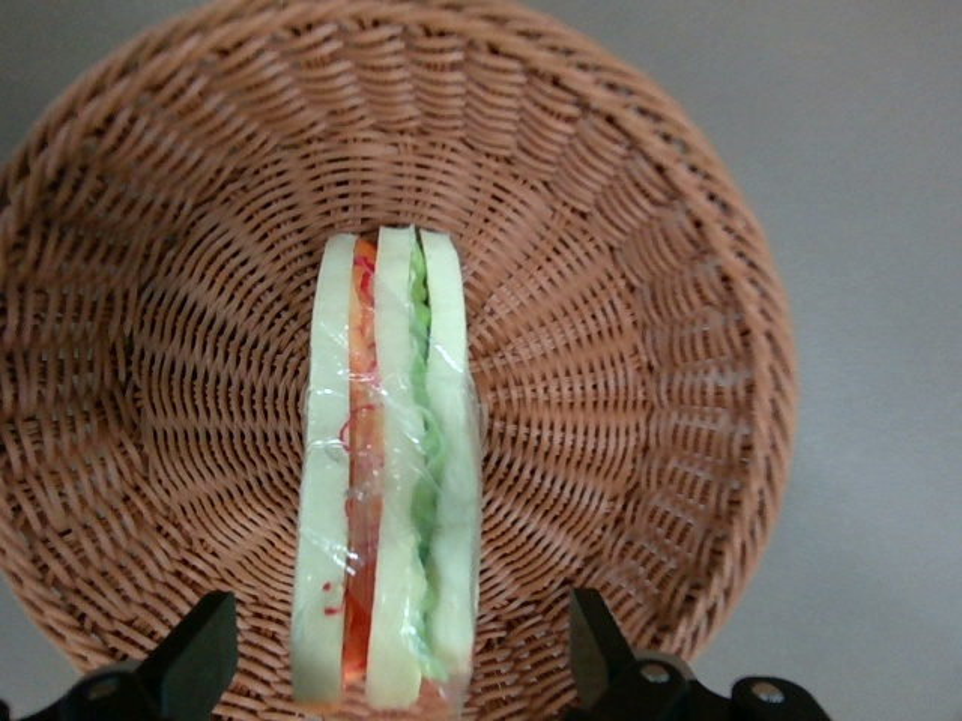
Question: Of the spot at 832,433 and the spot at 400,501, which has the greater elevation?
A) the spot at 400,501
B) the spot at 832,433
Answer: A) the spot at 400,501

